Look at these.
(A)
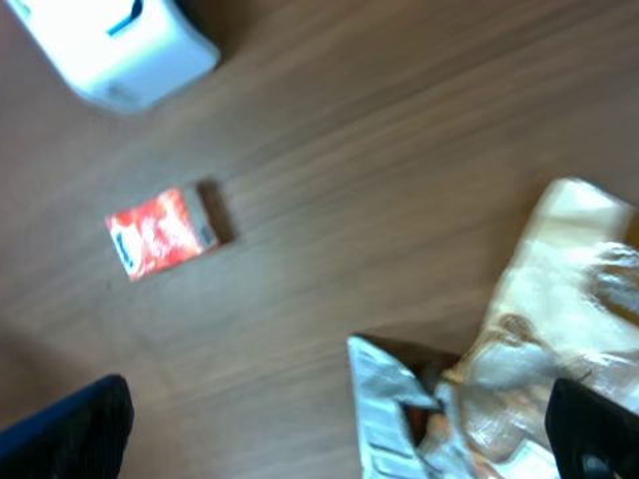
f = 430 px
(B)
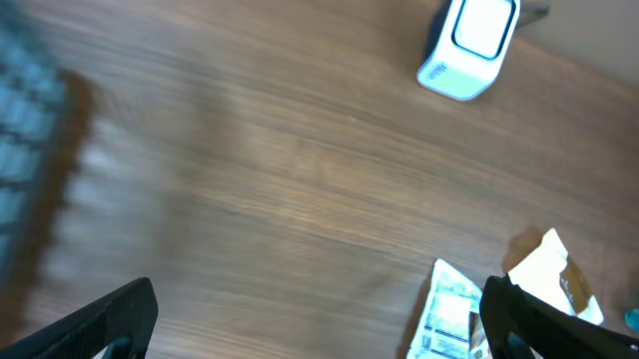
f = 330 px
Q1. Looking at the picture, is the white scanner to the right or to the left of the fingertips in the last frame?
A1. Right

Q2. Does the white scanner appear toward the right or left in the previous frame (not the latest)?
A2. Left

